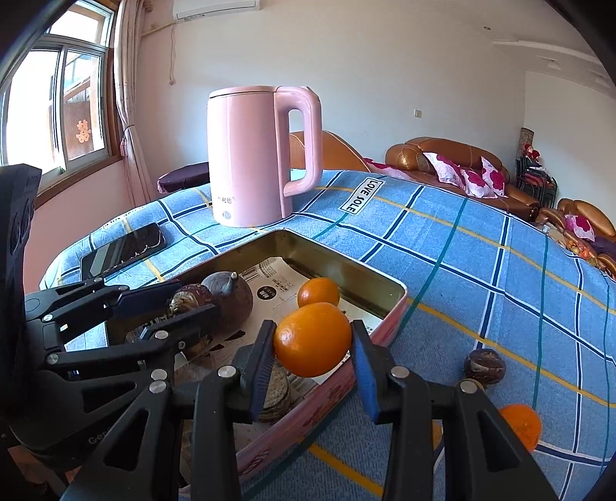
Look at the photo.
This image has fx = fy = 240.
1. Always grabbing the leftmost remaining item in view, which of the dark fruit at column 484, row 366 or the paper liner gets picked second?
the dark fruit
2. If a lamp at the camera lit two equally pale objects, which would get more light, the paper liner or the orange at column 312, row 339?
the orange
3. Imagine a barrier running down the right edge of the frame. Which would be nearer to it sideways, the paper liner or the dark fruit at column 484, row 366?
the dark fruit
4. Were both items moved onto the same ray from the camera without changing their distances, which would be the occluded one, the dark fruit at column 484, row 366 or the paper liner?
the paper liner
